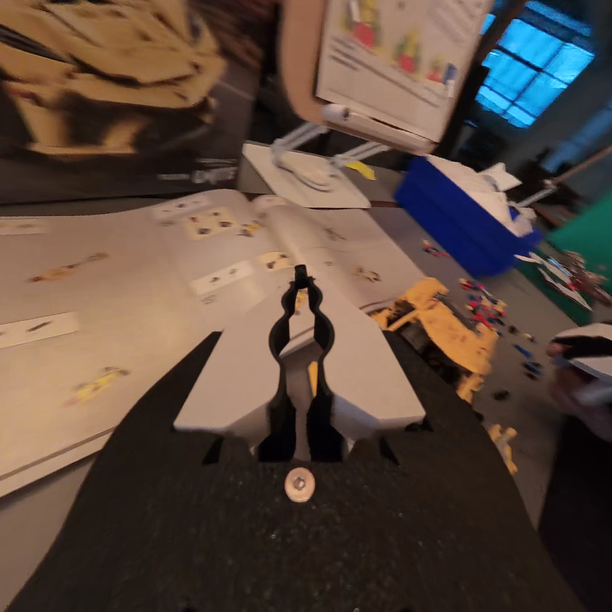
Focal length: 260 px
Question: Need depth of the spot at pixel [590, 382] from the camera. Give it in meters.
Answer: Its depth is about 0.269 meters.

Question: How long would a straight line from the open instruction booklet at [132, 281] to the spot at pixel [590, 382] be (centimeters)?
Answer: Looks like 45.3 centimeters.

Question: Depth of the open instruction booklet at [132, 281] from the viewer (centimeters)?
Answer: Somewhere near 20.6 centimeters.

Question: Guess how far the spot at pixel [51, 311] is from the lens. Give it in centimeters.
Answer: The depth is 16.9 centimeters.

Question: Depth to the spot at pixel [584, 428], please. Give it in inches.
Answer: That's 13.3 inches.

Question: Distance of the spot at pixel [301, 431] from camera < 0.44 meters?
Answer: Yes.

